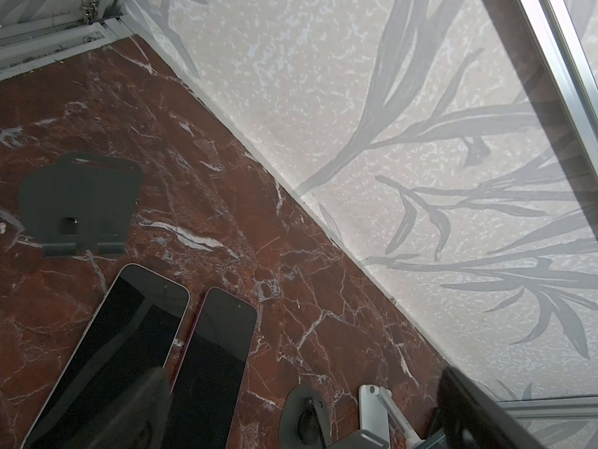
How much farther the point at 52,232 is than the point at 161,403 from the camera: 5.6 inches.
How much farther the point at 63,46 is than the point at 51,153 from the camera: 2.4 inches.
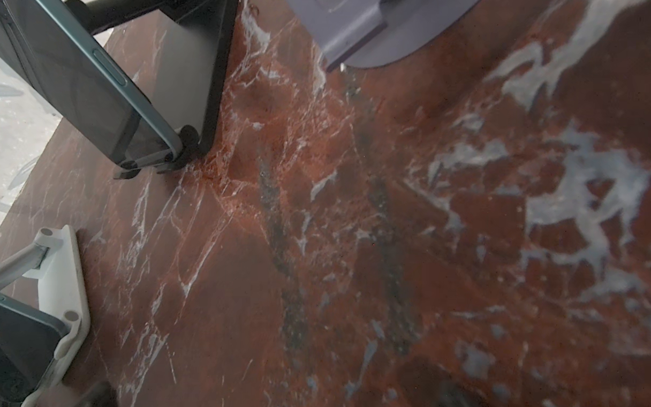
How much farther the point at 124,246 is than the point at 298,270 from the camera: 3.4 inches.
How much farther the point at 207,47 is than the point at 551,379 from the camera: 4.5 inches.
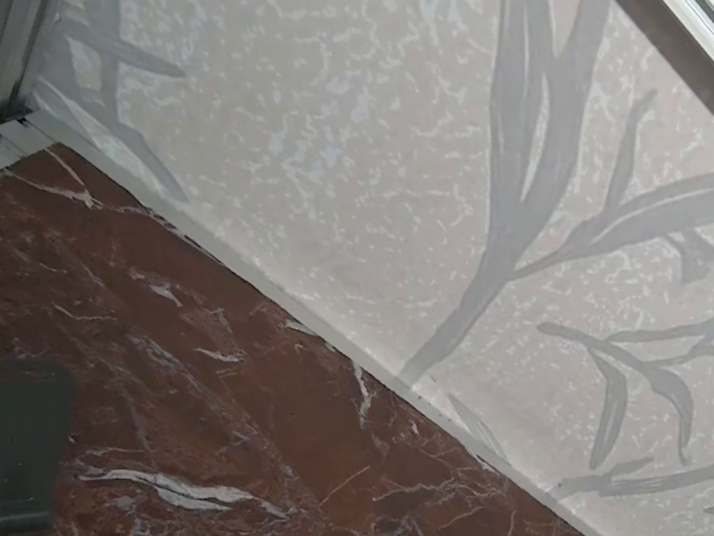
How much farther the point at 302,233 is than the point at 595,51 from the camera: 5.9 inches.
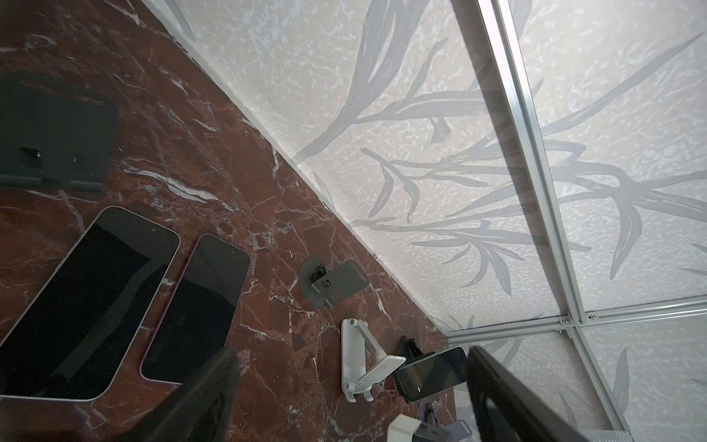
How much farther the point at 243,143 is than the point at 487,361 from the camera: 13.2 inches.
